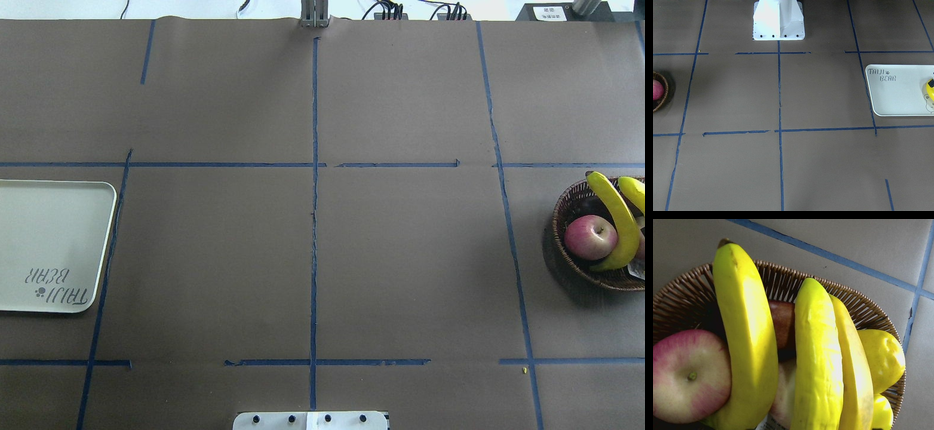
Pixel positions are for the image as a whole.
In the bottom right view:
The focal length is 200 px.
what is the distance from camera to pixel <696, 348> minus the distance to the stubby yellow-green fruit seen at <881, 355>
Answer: -0.040 m.
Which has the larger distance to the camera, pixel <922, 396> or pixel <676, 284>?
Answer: Pixel <922, 396>.
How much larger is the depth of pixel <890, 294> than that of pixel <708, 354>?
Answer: 0.136 m.
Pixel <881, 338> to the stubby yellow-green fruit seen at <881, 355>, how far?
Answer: 0.020 m.
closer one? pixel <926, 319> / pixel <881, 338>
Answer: Pixel <881, 338>.
